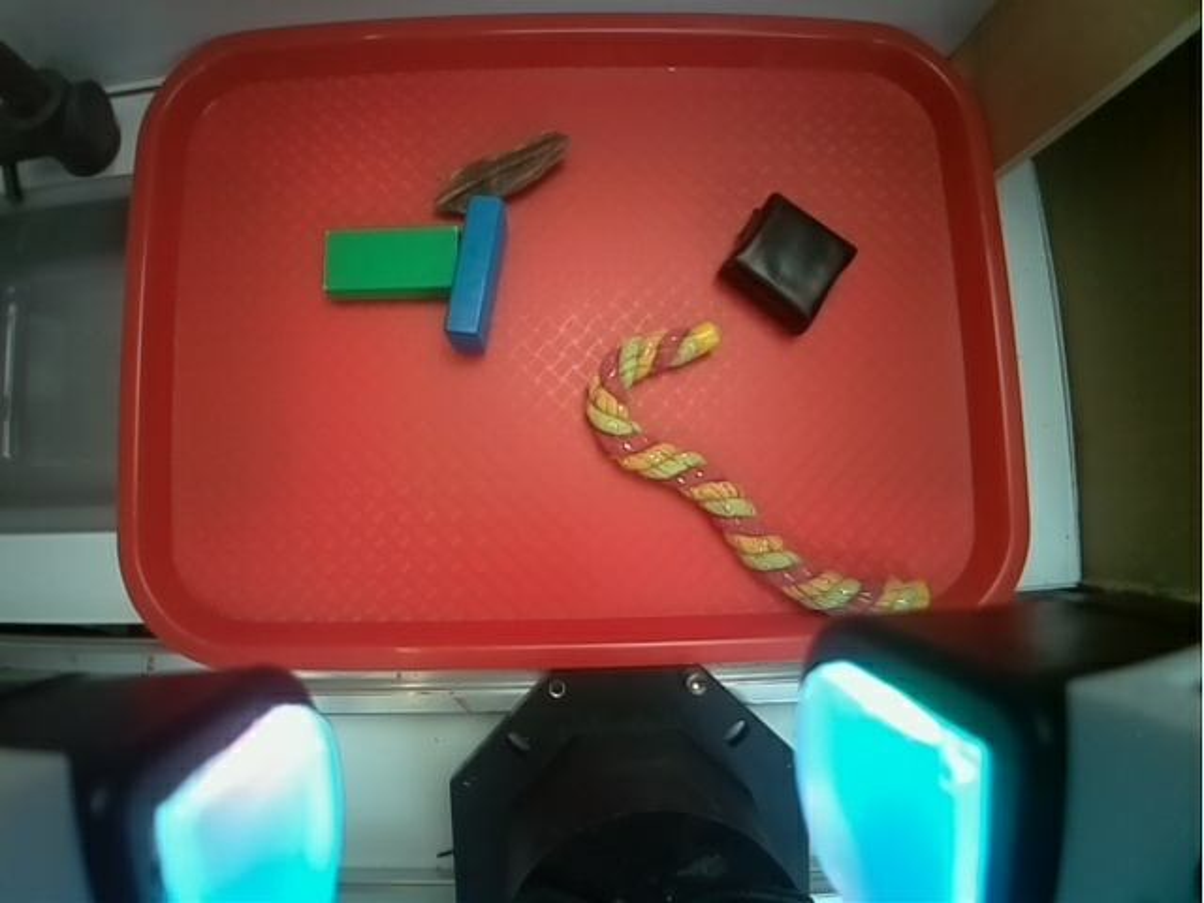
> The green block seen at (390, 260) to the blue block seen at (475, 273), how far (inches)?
About 1.8 inches.
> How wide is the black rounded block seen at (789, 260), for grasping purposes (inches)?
About 1.8 inches.
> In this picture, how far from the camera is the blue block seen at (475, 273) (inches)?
About 10.1 inches.
